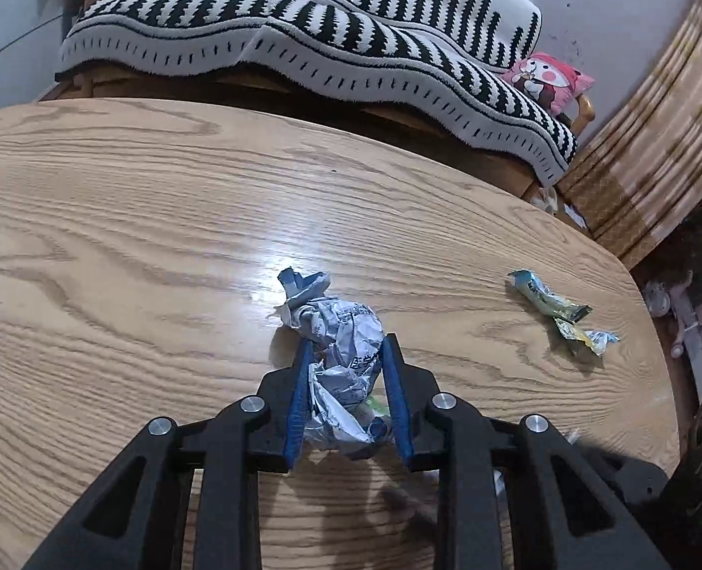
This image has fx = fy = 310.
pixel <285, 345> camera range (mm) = 147
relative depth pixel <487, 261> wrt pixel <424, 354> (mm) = 69
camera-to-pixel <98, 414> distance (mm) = 94
